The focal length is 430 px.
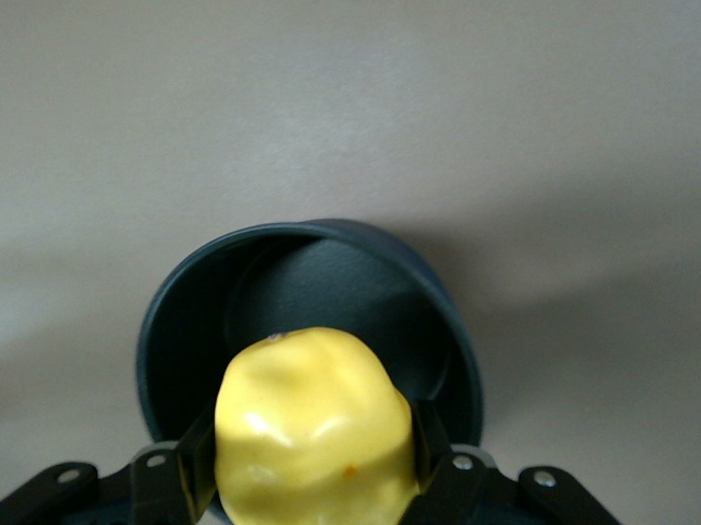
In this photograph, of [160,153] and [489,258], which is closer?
[489,258]

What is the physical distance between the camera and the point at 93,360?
317mm

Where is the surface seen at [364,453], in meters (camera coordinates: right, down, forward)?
(0.003, 0.054, 0.120)

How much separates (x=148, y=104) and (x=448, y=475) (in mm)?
276

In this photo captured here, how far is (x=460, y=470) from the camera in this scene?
108mm

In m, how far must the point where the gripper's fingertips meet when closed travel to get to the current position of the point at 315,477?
0.047

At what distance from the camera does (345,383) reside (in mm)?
126

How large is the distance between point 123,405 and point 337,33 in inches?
11.95

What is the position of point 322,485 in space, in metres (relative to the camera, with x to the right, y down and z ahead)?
(-0.009, 0.061, 0.117)

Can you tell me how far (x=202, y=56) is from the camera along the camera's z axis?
26.0 centimetres

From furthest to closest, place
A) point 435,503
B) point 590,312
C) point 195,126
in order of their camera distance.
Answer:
point 195,126 > point 590,312 > point 435,503

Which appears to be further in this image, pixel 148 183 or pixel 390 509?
pixel 148 183

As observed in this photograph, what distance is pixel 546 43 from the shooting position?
226 millimetres

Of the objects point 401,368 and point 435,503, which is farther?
point 401,368

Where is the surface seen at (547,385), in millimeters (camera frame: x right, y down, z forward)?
(120, 75, 260)

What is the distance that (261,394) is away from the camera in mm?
124

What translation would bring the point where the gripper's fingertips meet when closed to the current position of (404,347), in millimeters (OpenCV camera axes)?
(43, -7, 103)

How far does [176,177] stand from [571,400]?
288 mm

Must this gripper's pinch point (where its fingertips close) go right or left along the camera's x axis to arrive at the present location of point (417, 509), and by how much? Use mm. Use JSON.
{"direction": "right", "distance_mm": 24}

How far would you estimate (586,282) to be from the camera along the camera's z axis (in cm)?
24.5

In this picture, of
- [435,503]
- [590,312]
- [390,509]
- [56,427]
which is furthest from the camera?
[56,427]

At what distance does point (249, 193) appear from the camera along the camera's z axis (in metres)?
0.271

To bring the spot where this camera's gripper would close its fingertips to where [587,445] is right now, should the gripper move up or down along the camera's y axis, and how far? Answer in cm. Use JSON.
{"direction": "down", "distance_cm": 5.4}

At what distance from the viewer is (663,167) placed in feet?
0.744

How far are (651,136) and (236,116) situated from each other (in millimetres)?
237

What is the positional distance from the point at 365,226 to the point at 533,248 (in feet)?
0.327
